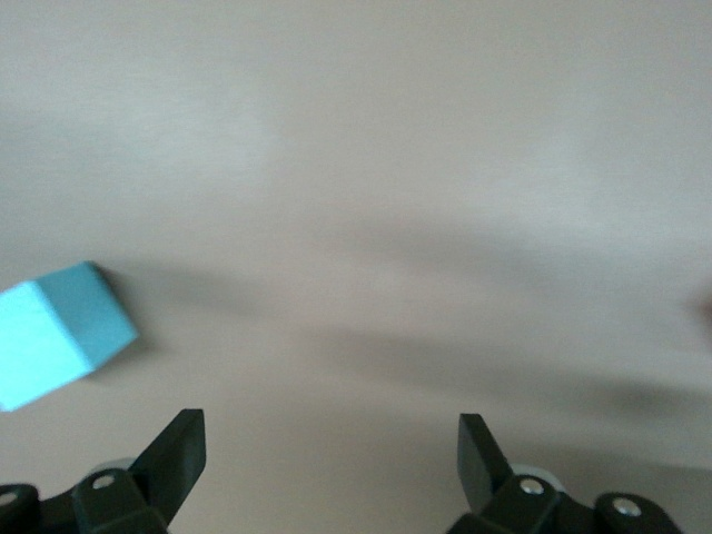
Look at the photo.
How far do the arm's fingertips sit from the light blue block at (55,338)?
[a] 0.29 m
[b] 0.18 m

[b] 0.18 m

